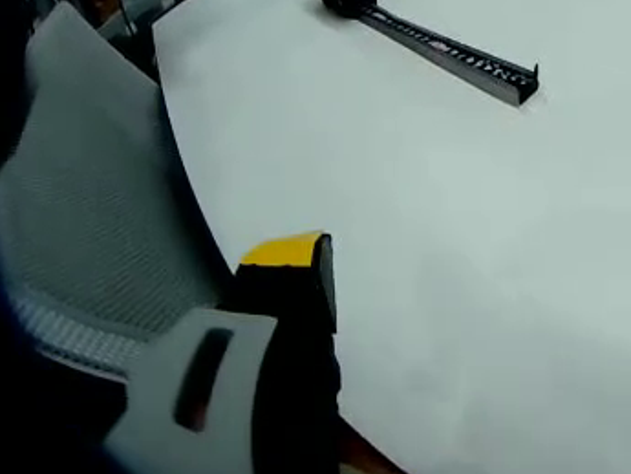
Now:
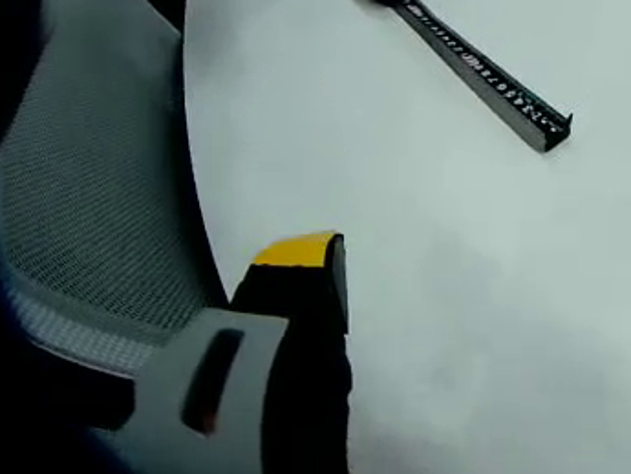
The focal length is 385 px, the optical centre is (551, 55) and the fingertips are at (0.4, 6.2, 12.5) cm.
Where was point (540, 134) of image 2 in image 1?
[513, 89]
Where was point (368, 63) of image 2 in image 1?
[344, 66]
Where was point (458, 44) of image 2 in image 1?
[423, 35]
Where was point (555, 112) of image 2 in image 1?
[521, 68]
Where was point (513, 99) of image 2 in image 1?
[482, 67]
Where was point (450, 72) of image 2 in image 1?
[420, 58]
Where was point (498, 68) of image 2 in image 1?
[464, 46]
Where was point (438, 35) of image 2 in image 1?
[404, 32]
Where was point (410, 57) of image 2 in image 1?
[380, 56]
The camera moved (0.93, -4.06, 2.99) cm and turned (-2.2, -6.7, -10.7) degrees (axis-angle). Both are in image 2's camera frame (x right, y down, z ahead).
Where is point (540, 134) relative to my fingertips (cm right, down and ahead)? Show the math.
Same point in image 1: (513, 89)
Lens distortion: small
Corrected for the turn = (513, 89) rotated by (2.2, 6.7, 10.7) degrees = (554, 71)
Shift in y = 71 - 134 = -63 px
Pixels from centre = 71 - 55 = 16 px
Depth = (focal length × move down - pixels from centre × move ahead) / shift = (385 × (-4.06) - 16 × 2.99) / (-63) = (-1563.1 - 47.84) / (-63) = -1610.94 / (-63) = 25.6 cm
Right of the camera = (x - centre x) × depth / focal length = (540 - 551) × 25.6 / 385 = -0.7 cm
Down from the camera = (y - centre y) × depth / focal length = (134 - 55) × 25.6 / 385 = 5.3 cm
From the fingertips = (right, down, depth) - fingertips = (-0.7, 5.3, 25.6) - (0.4, 6.2, 12.5) = (-1.1, -0.9, 13.1) cm
Between the fingers? no
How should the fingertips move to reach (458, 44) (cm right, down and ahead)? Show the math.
Same point in image 1: (423, 35)
Lens distortion: small
Corrected for the turn = (423, 35) rotated by (2.2, 6.7, 10.7) degrees = (478, 2)
Shift in y = 2 - 44 = -42 px
Pixels from centre = 2 - 55 = -53 px
Depth = (focal length × move down - pixels from centre × move ahead) / shift = (385 × (-4.06) - (-53) × 2.99) / (-42) = (-1563.1 - (-158.47)) / (-42) = -1404.63 / (-42) = 33.4 cm
Right of the camera ≈ -8.2 cm
Down from the camera ≈ -1.0 cm
From the fingertips = (right, down, depth) - fingertips = (-8.2, -1.0, 33.4) - (0.4, 6.2, 12.5) = (-8.6, -7.2, 20.9) cm
Between the fingers? no
